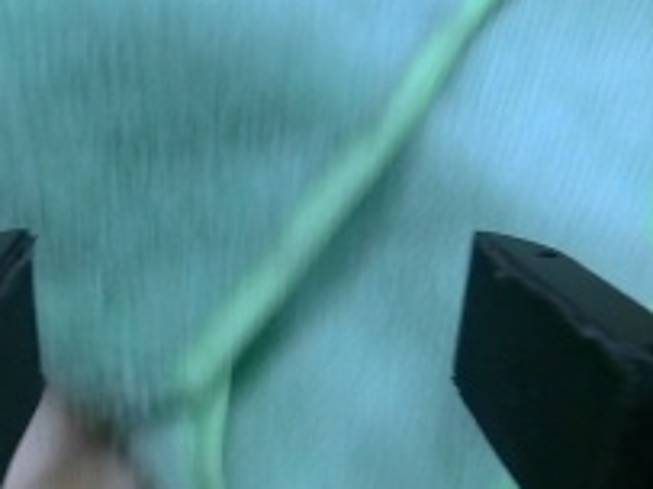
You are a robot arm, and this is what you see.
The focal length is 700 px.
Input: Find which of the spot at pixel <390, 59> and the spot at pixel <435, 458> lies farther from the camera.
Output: The spot at pixel <390, 59>.
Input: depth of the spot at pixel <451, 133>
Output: Around 159 millimetres.
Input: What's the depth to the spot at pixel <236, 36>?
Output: Around 129 millimetres.
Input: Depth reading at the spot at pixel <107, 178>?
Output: Around 112 millimetres.
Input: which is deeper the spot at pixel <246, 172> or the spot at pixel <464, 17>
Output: The spot at pixel <464, 17>.
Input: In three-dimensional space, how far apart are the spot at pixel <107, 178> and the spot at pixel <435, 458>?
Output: Around 76 millimetres.
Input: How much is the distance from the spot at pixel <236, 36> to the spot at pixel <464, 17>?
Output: Around 64 millimetres.
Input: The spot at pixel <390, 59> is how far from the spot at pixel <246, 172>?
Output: Around 48 millimetres.
